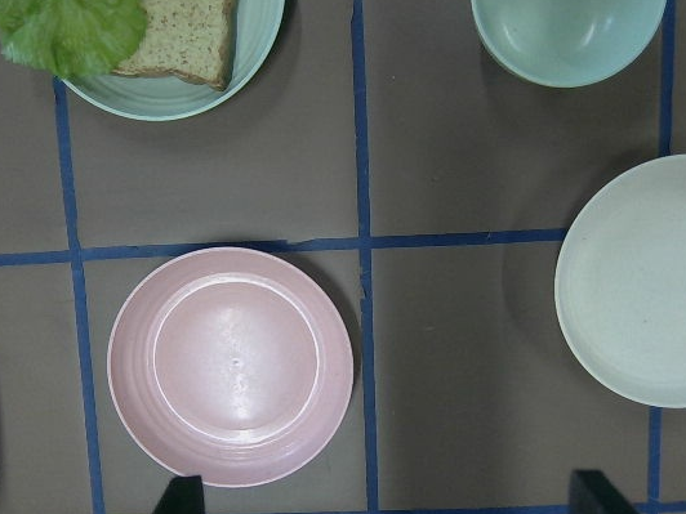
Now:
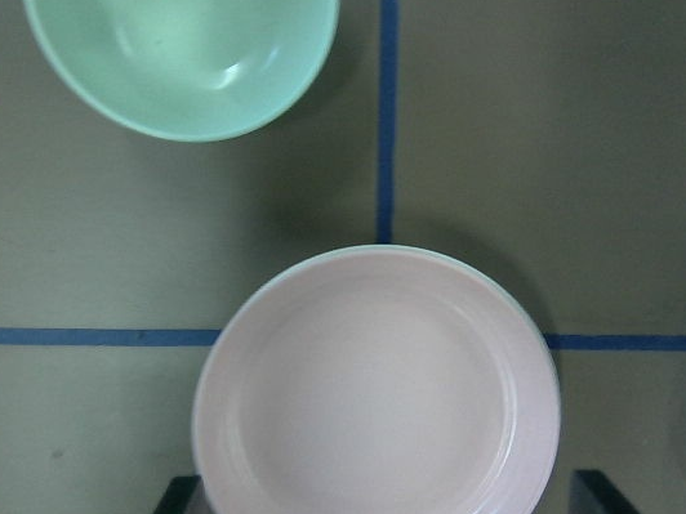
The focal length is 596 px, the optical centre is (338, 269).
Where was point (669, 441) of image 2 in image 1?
out of view
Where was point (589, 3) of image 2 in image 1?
out of view
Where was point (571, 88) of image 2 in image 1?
out of view
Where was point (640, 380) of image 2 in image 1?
out of view
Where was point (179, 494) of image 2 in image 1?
on the gripper
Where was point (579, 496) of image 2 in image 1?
on the gripper
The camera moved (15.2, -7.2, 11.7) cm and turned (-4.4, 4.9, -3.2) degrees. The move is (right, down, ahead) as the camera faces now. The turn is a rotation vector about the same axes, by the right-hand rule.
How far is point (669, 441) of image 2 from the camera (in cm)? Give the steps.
Match in image 1: out of view, so can't triangulate
Estimated depth ≈ 38.3 cm
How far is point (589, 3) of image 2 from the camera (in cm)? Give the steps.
Match in image 1: out of view, so can't triangulate
Estimated depth ≈ 32.8 cm
